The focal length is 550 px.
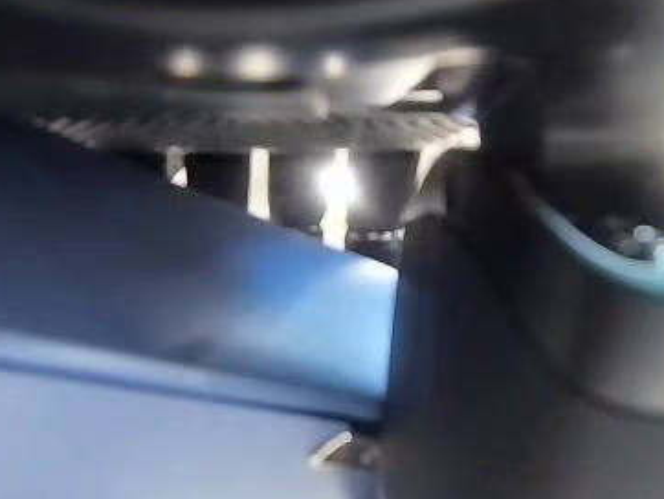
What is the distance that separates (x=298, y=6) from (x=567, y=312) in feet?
0.12

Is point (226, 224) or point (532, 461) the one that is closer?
point (532, 461)

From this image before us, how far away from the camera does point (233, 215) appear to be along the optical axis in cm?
8.5

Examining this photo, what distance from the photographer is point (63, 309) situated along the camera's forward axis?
0.174 ft

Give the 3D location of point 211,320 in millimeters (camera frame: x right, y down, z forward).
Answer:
(-15, 9, 66)

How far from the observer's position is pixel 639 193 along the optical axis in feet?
0.17

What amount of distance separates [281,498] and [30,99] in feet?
0.20

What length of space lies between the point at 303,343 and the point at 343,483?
24mm

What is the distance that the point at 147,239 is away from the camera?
69 mm

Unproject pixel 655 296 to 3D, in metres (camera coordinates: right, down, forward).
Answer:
(0.025, 0.004, 0.045)

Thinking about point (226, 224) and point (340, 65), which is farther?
point (226, 224)

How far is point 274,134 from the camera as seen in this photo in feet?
0.24

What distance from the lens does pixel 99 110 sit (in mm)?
62

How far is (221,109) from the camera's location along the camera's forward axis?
0.06 m

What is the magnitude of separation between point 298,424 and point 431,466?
0.058 ft

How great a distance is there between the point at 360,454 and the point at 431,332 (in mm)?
27

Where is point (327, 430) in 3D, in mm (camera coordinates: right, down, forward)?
(-1, 25, 73)

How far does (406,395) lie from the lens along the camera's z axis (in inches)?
2.59

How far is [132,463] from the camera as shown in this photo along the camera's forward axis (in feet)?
0.20
